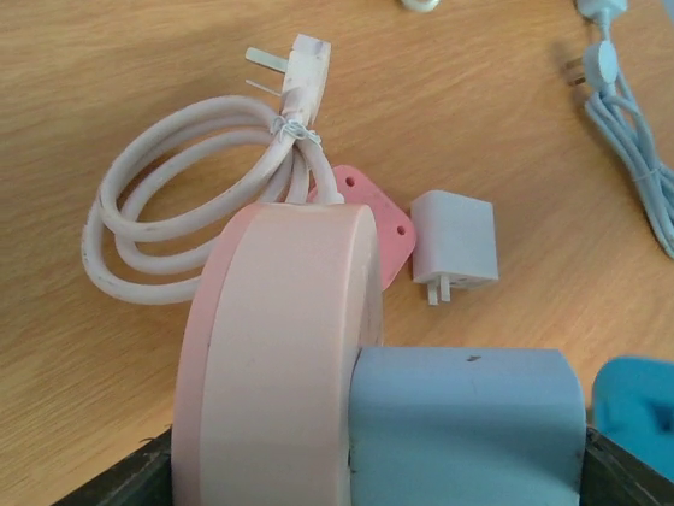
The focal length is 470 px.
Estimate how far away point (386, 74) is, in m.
0.316
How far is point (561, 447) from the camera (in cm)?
8.1
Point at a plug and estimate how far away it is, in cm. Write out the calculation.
Position in the image: (455, 252)
Endpoints: (452, 194), (456, 287)
Size in pixels = √((456 - 452)² + (287 - 194)²) = 93 px
True size ≈ 5.5 cm
Distance from the camera = focal length × true size / size in pixels = 470 × 5.5 / 93 = 27.8 cm
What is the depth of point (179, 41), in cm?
24.8
